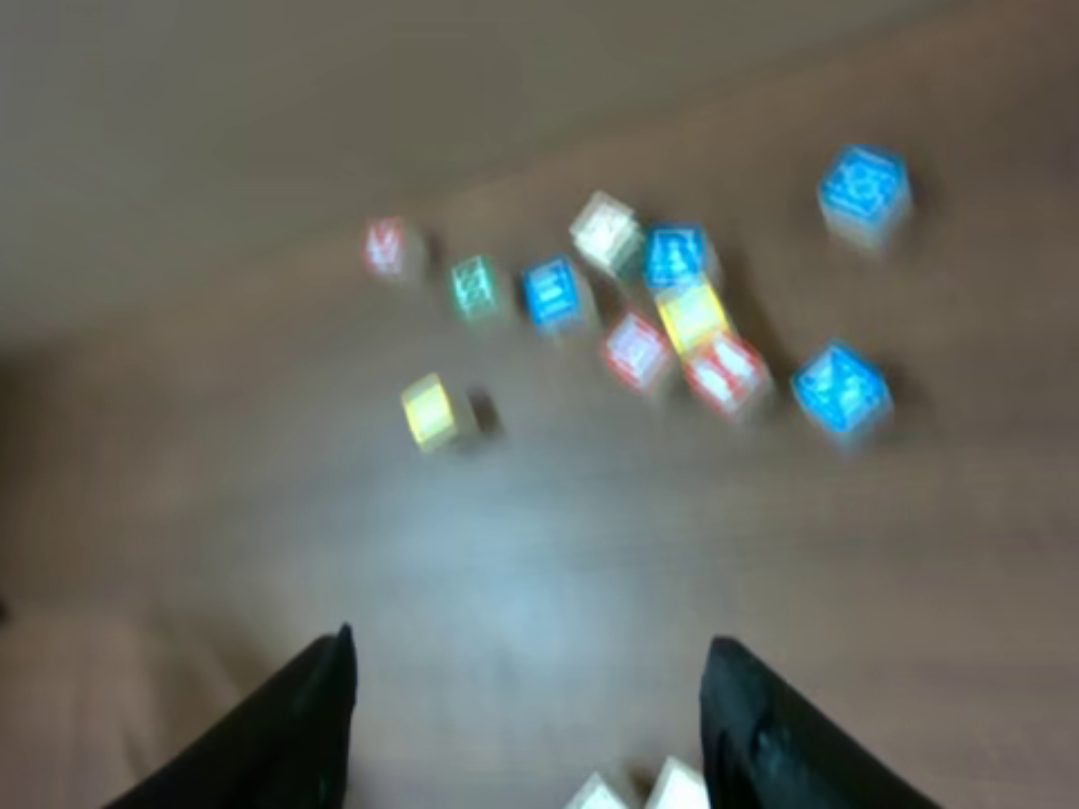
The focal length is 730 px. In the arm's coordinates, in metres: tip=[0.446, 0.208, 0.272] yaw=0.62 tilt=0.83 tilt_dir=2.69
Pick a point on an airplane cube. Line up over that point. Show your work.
Airplane cube: at (608, 234)
Going straight down, the gripper lands at: (813, 630)
Error right in the picture ≈ -0.086 m
Error up in the picture ≈ 0.211 m
Picture right, in the arm's axes = (cos(yaw), sin(yaw)) = (cos(0.62), sin(0.62)) = (0.814, 0.581)
Picture up, in the arm's axes = (-sin(yaw), cos(yaw)) = (-0.581, 0.814)
Move = error right * picture right + error up * picture up = -0.086 * (0.814, 0.581) + 0.211 * (-0.581, 0.814) = (-0.193, 0.122) m
Target = tip + move = (0.446, 0.208) + (-0.193, 0.122) = (0.253, 0.330) m
Length of the move = sqrt((-0.193)^2 + 0.122^2) = 0.228 m
Lined up already (within 0.02 m)? 0.228 >= 0.02, so no
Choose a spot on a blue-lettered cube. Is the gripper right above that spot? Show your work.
Blue-lettered cube: at (682, 261)
Going straight down, the gripper lands at: (813, 630)
Error right in the picture ≈ -0.045 m
Error up in the picture ≈ 0.185 m
Picture right, in the arm's axes = (cos(yaw), sin(yaw)) = (cos(0.62), sin(0.62)) = (0.814, 0.581)
Picture up, in the arm's axes = (-sin(yaw), cos(yaw)) = (-0.581, 0.814)
Move = error right * picture right + error up * picture up = -0.045 * (0.814, 0.581) + 0.185 * (-0.581, 0.814) = (-0.144, 0.124) m
Target = tip + move = (0.446, 0.208) + (-0.144, 0.124) = (0.302, 0.332) m
Length of the move = sqrt((-0.144)^2 + 0.124^2) = 0.190 m
Lined up (within 0.02 m)? 0.190 >= 0.02, so no
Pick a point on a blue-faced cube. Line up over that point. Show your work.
Blue-faced cube: at (866, 203)
Going straight down, the gripper lands at: (813, 630)
Error right in the picture ≈ 0.046 m
Error up in the picture ≈ 0.195 m
Picture right, in the arm's axes = (cos(yaw), sin(yaw)) = (cos(0.62), sin(0.62)) = (0.814, 0.581)
Picture up, in the arm's axes = (-sin(yaw), cos(yaw)) = (-0.581, 0.814)
Move = error right * picture right + error up * picture up = 0.046 * (0.814, 0.581) + 0.195 * (-0.581, 0.814) = (-0.076, 0.185) m
Target = tip + move = (0.446, 0.208) + (-0.076, 0.185) = (0.370, 0.393) m
Length of the move = sqrt((-0.076)^2 + 0.185^2) = 0.200 m
Lined up already (within 0.02 m)? 0.200 >= 0.02, so no
